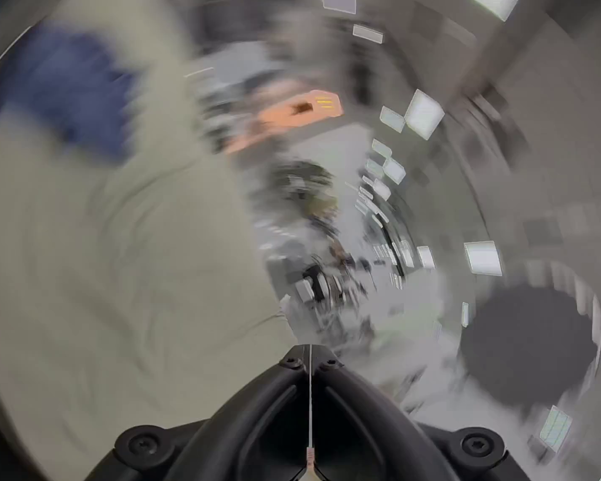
1. Compared to the surface at x=225, y=251, how much farther from the lens is the surface at x=393, y=354? Round it. Answer in a sentence.
From the viewpoint, the surface at x=393, y=354 is farther than the surface at x=225, y=251 by approximately 2.1 m.
2. In terms of distance to the camera, which is greater: the surface at x=317, y=290 or the surface at x=145, y=248? Answer in a sentence.
From the camera's viewpoint, the farther of the surface at x=317, y=290 and the surface at x=145, y=248 is the surface at x=317, y=290.
3. The surface at x=225, y=251 and the surface at x=393, y=354: distance? Round it. Answer in a sentence.
Taking depth into account, the surface at x=225, y=251 and the surface at x=393, y=354 are 3.0 m apart.
4. Which has the larger depth value, the surface at x=406, y=353 or the surface at x=329, y=288? Answer in a sentence.
Between the surface at x=406, y=353 and the surface at x=329, y=288, the more distant from the lens is the surface at x=329, y=288.
5. Tell me the distance from the camera to the surface at x=188, y=337. Round it. Tell me briefly.
The camera depth at the surface at x=188, y=337 is 0.5 m.
6. What is the distance between the surface at x=317, y=290 and the surface at x=145, y=248, measured point to point? Round it. Answer in a sentence.
The surface at x=145, y=248 lies at a distance from the surface at x=317, y=290 of about 4.0 m.
